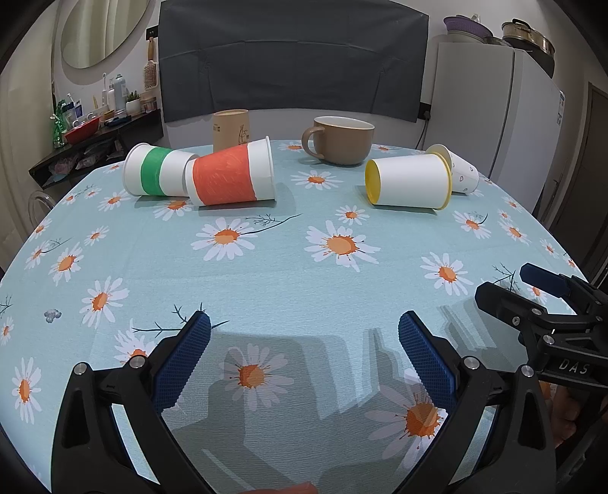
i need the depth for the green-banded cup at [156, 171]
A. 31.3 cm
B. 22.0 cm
B
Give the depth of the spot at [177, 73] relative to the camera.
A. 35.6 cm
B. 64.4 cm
B
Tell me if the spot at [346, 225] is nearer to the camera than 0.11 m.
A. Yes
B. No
B
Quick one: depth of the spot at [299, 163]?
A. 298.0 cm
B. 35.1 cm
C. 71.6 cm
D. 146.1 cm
B
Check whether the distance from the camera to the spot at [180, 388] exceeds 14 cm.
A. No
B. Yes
A
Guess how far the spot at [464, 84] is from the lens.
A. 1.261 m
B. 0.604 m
B
